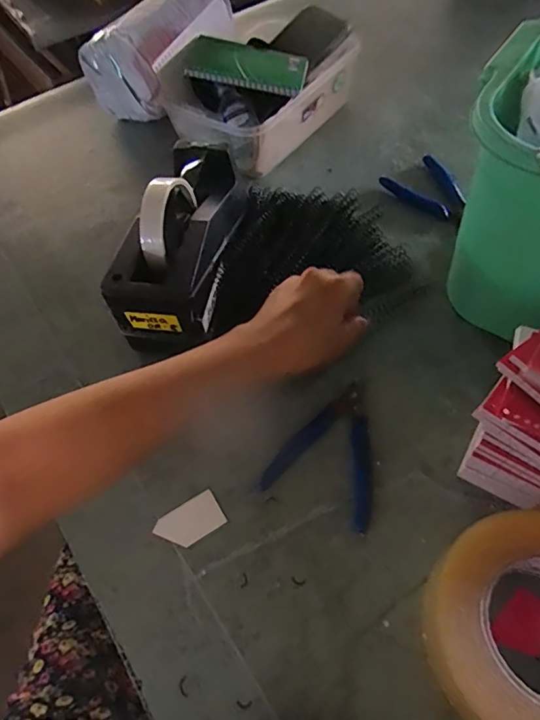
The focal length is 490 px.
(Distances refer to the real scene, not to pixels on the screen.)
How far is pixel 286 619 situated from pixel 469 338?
27.6 centimetres

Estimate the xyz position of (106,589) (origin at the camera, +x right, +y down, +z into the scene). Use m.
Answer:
(-0.118, 0.167, 0.358)

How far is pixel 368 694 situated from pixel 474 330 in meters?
0.296

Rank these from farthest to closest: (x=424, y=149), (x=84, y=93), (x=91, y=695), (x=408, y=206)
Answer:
(x=84, y=93)
(x=424, y=149)
(x=408, y=206)
(x=91, y=695)

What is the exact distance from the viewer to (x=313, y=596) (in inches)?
13.49

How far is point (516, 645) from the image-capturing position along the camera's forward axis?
316 mm

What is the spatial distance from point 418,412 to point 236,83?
1.385 ft

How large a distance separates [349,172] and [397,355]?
0.263 m

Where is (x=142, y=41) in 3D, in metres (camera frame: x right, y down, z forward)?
(-0.156, -0.388, 0.600)

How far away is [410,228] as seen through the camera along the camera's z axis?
529mm

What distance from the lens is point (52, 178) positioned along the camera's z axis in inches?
24.74

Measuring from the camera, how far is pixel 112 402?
0.324m

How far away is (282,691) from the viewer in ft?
1.025

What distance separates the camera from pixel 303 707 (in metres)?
0.305

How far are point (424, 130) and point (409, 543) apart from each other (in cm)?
50.6

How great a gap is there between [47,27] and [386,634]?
1422 millimetres

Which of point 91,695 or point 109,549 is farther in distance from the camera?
point 91,695

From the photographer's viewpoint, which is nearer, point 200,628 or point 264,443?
point 200,628

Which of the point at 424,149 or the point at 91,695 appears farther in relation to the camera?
the point at 424,149

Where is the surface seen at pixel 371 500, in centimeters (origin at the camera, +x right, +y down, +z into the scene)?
(7.7, 10.6, 37.4)

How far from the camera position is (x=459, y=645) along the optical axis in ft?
0.915

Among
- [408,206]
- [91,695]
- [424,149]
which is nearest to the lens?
[91,695]

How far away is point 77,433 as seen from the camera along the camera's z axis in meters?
0.314
